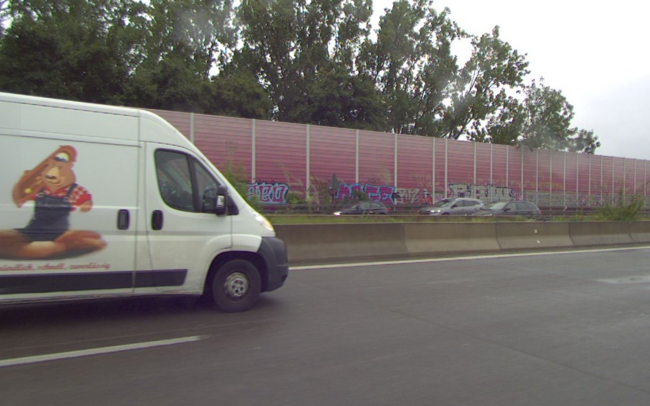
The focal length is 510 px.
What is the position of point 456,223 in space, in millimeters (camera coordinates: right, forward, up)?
(3698, 14366, -550)

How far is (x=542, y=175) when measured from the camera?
157 feet

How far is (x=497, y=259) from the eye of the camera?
471 inches

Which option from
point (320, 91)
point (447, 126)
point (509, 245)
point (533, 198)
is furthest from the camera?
point (447, 126)

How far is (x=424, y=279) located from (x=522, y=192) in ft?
134

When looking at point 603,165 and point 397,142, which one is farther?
point 603,165

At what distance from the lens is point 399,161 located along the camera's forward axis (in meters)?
38.8

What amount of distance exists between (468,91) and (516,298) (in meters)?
45.6

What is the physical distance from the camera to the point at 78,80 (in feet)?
98.8

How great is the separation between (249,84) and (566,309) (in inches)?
1269

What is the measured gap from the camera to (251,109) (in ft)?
116

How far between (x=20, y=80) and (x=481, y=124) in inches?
1555

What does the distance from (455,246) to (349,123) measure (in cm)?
2540

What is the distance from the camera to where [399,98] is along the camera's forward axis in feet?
144

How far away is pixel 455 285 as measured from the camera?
8387mm

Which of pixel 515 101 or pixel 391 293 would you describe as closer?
pixel 391 293

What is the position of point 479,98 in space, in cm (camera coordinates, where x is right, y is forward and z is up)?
(1597, 5285, 1036)

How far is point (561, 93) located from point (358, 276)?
45806 millimetres

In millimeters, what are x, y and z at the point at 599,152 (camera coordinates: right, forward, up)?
(27990, 52454, 4975)

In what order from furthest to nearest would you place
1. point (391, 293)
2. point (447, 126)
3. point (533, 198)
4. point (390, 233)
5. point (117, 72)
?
point (447, 126) → point (533, 198) → point (117, 72) → point (390, 233) → point (391, 293)

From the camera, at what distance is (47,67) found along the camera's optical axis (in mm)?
29169

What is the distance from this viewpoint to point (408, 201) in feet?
125

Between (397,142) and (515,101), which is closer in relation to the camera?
(397,142)
